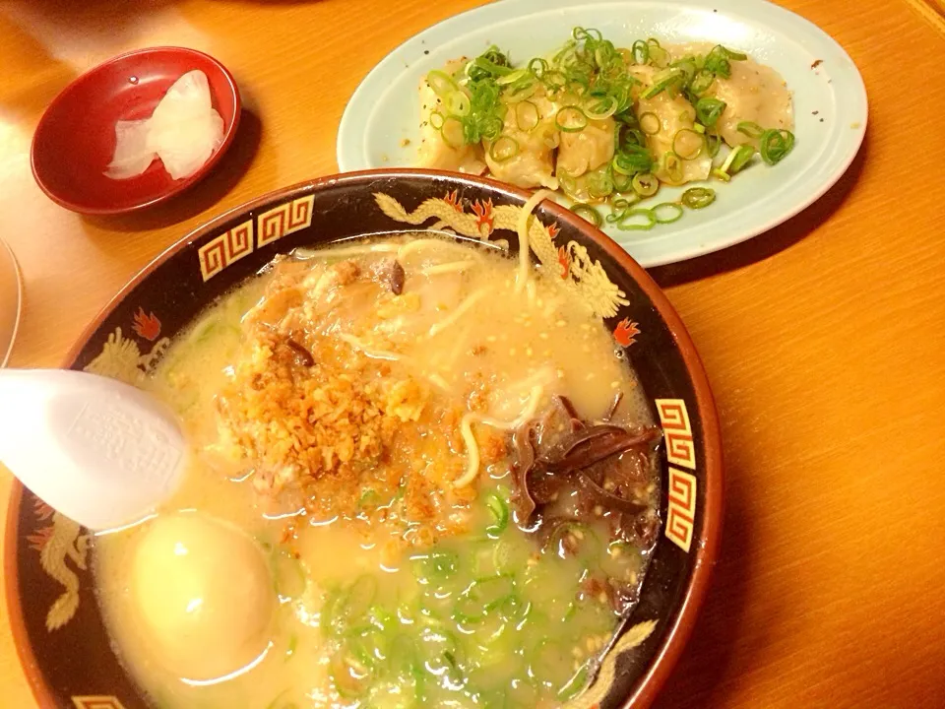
[request] Which has more distance from the camera: the soft-boiled egg half or the bowl rim seen at (173, 187)?
[reply] The bowl rim, it's more distant.
[request] Measure how far the soft-boiled egg half seen at (203, 596) and the bowl rim seen at (173, 187) are from each other. [centimeters]
[reply] Looks like 18.7 cm.
[request] need distance the spot at (361, 515) to the spot at (264, 274)
[centimeters]
[reply] The distance is about 9.7 cm.
[request] So how far is the spot at (875, 328) from the spot at (148, 299), in centimeters?
[reply] I'd say 23.9 cm.
[request] what is distance of the spot at (264, 274) to the camera
[centimeters]
[reply] The spot at (264, 274) sits about 32.9 cm away.
[request] camera to the spot at (148, 299) distance pls
[centimeters]
[reply] 29.9 cm or so.
[request] Under 72 cm from the camera, the spot at (361, 515)?
[reply] Yes
